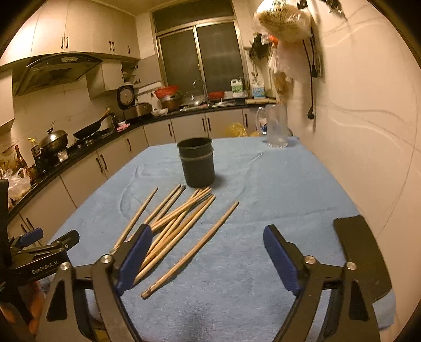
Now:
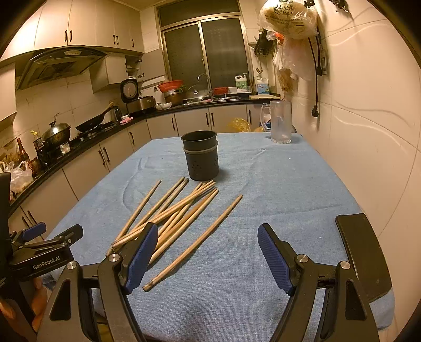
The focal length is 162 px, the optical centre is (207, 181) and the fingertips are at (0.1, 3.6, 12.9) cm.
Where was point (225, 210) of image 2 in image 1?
[222, 217]
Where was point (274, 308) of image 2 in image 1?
[271, 314]
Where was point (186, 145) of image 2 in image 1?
[182, 152]
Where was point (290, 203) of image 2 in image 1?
[287, 208]
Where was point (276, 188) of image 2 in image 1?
[273, 193]
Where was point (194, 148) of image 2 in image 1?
[190, 155]
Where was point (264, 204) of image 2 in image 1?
[261, 209]
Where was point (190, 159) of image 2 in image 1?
[186, 166]
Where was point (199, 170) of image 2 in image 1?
[195, 177]
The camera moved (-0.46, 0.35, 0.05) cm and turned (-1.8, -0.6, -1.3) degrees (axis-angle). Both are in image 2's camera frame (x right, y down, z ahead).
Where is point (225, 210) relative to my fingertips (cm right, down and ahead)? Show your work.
Same point in image 1: (222, 217)
Lens distortion: small
Corrected for the turn = (222, 217) rotated by (1.8, 0.6, 1.3) degrees = (223, 212)
Parallax in x = 223 - 225 = -2 px, too small to triangulate
Depth by eye ≈ 27.3 cm
Right of the camera = (x - centre x) · depth / focal length = (225 - 207) · 27.3 / 162 = 3.0 cm
Down from the camera = (y - centre y) · depth / focal length = (210 - 181) · 27.3 / 162 = 4.9 cm
Offset = (right, down, depth) - fingertips = (3.0, 4.9, 27.3) - (0.1, 3.6, 12.9) = (2.9, 1.3, 14.4) cm
If I closed now, would that point be between the fingertips? no
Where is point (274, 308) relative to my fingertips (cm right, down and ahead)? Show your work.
Same point in image 1: (271, 314)
Lens distortion: too large to triangulate
Depth by eye ≈ 12.6 cm
Right of the camera ≈ 7.3 cm
Down from the camera ≈ 13.9 cm
Offset = (right, down, depth) - fingertips = (7.3, 13.9, 12.6) - (0.1, 3.6, 12.9) = (7.2, 10.3, -0.3) cm
If I closed now, would that point be between the fingertips? no
